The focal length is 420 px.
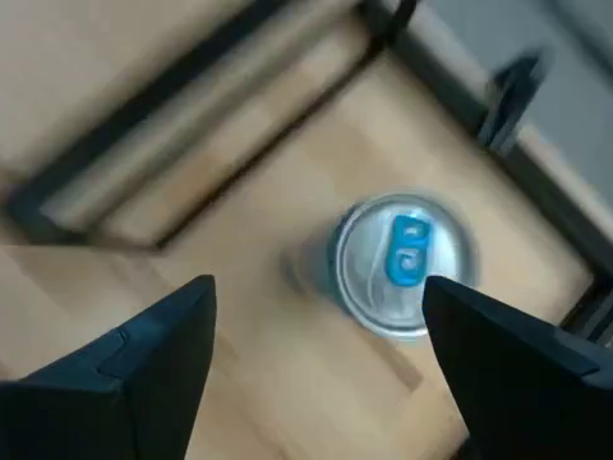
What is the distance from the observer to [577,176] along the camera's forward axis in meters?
0.305

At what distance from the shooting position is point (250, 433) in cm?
26.0

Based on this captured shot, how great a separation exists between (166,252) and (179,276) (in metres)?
0.017

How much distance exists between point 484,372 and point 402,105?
0.805 ft

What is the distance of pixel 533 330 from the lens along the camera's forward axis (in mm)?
76

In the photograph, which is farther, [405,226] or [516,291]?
[516,291]

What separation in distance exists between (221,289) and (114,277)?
0.218ft

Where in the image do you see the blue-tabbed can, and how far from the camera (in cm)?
(404, 261), 14.4 cm

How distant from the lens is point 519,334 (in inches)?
2.91

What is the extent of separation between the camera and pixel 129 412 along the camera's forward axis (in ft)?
0.194

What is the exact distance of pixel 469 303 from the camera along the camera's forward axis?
0.089m

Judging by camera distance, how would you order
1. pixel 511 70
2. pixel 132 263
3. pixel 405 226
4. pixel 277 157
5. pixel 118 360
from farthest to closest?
1. pixel 511 70
2. pixel 277 157
3. pixel 132 263
4. pixel 405 226
5. pixel 118 360

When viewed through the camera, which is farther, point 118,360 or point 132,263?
point 132,263

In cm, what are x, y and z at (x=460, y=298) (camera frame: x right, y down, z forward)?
(3.3, 1.5, 9.1)

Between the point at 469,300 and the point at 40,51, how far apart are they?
0.292 metres

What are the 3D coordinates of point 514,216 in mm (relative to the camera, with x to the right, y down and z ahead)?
(149, -10, 303)

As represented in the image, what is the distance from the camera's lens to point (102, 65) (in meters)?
0.262

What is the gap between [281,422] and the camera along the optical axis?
264mm
